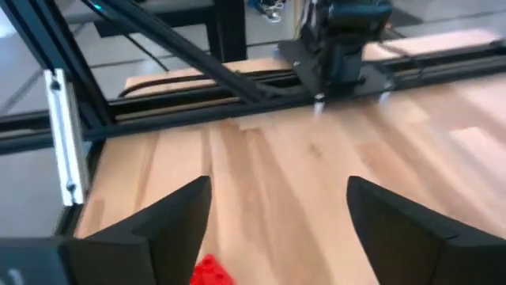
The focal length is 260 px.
Query: How far left/right, up/down and in/out from the fingertips is the red block?
A) 5 cm right, 11 cm up and 6 cm forward B) 5 cm left, 11 cm down and 6 cm forward C) 5 cm left, 11 cm up and 6 cm forward D) 5 cm right, 11 cm down and 6 cm forward
Result: B) 5 cm left, 11 cm down and 6 cm forward
